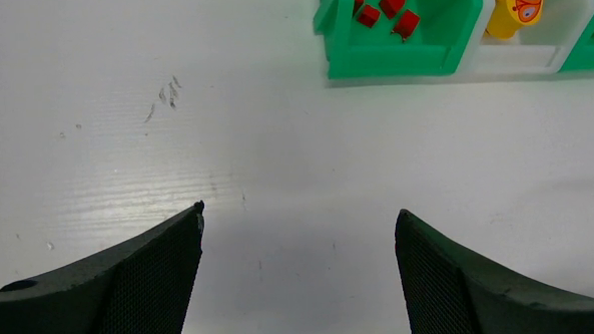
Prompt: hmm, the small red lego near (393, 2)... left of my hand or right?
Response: Right.

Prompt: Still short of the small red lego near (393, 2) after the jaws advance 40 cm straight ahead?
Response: Nope.

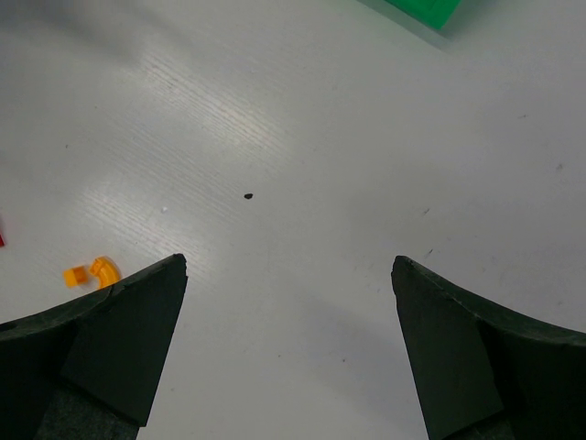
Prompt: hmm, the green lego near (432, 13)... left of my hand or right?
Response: Right.

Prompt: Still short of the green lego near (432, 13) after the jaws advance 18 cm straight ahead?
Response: Yep.

